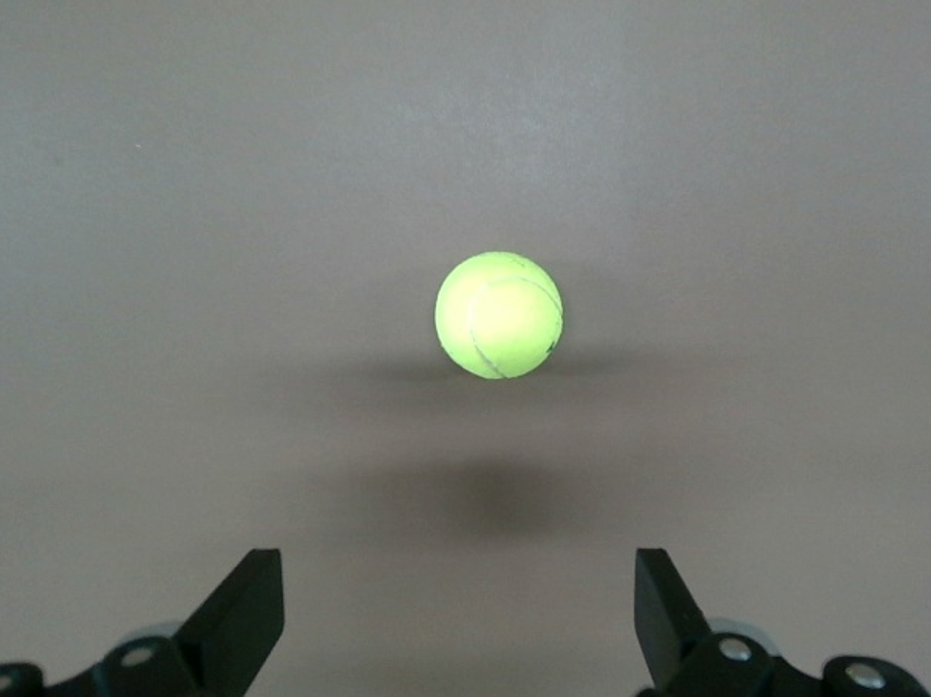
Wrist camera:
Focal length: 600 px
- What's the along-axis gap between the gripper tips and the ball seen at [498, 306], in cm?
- Roughly 13.6 cm.
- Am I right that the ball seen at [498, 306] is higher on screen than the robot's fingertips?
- Yes.
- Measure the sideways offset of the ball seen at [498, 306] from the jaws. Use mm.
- Something like 10 mm to the right.
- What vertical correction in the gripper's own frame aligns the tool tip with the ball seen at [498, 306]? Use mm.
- It's 63 mm up.
